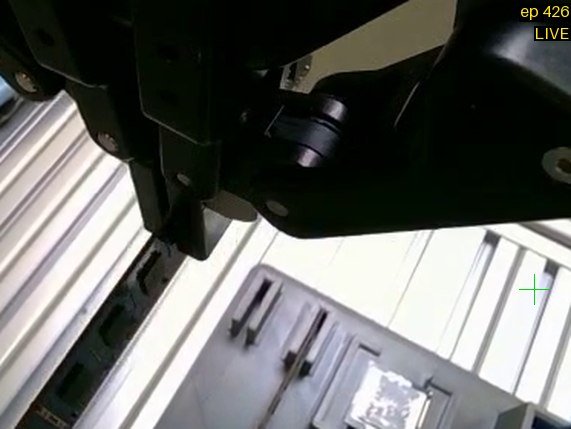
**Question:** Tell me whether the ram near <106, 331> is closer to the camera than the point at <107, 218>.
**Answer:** yes

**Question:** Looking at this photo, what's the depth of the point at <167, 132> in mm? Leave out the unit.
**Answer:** 102

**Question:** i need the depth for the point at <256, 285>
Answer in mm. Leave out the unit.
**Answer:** 348

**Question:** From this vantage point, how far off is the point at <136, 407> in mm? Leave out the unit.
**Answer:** 337

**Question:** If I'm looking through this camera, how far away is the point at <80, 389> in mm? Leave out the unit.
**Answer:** 133

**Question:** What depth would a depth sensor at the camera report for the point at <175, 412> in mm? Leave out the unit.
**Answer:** 334

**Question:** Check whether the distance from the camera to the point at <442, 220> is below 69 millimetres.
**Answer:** no

